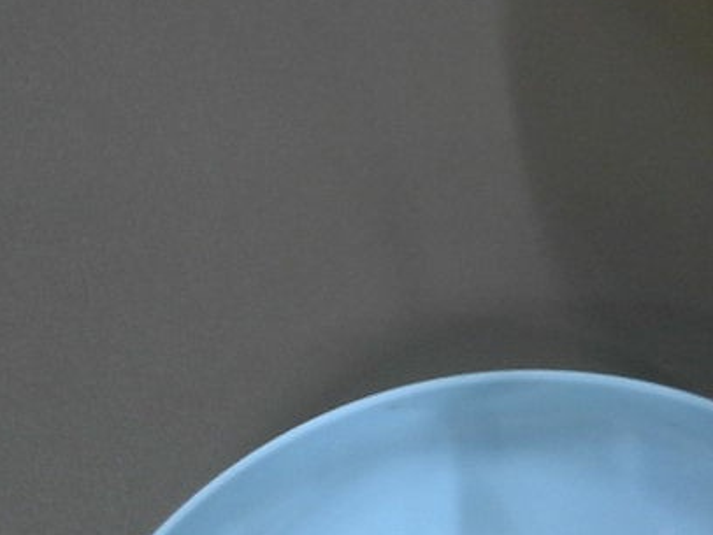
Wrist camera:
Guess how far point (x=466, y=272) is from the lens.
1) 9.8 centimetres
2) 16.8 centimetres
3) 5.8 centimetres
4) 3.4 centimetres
2
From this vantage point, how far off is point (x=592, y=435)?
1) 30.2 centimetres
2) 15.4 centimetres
2
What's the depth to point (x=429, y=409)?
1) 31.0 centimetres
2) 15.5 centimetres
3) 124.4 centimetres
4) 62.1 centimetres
2
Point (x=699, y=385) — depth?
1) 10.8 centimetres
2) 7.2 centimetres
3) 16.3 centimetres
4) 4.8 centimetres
3
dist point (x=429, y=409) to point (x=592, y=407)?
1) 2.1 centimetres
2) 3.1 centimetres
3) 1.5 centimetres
2
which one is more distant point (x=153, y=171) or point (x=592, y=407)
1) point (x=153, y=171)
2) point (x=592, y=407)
1
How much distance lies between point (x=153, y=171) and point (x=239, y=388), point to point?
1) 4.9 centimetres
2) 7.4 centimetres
1
